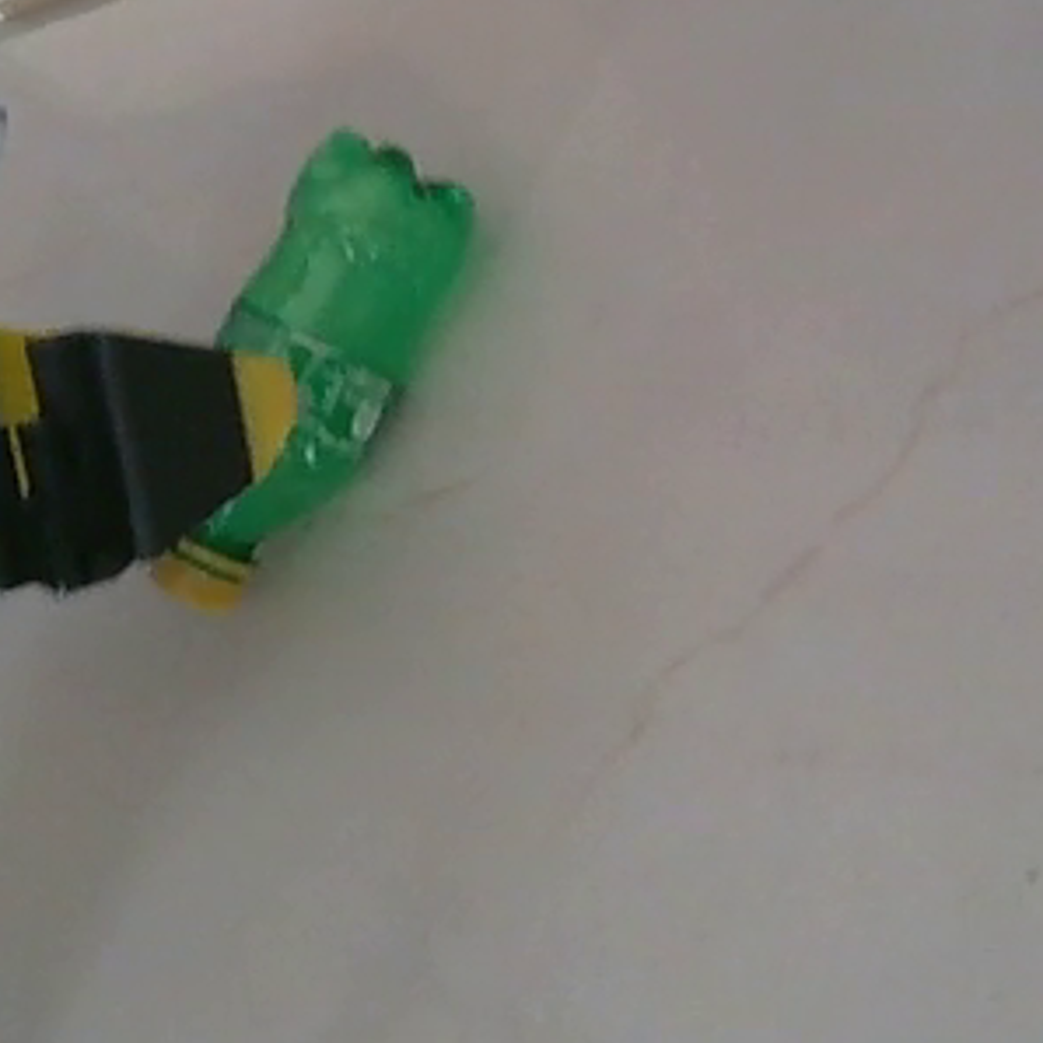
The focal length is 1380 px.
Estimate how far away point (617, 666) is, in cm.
37.9
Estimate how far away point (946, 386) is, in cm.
35.9
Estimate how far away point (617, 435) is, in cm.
41.3
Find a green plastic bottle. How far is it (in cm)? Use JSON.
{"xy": [344, 299], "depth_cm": 43.5}
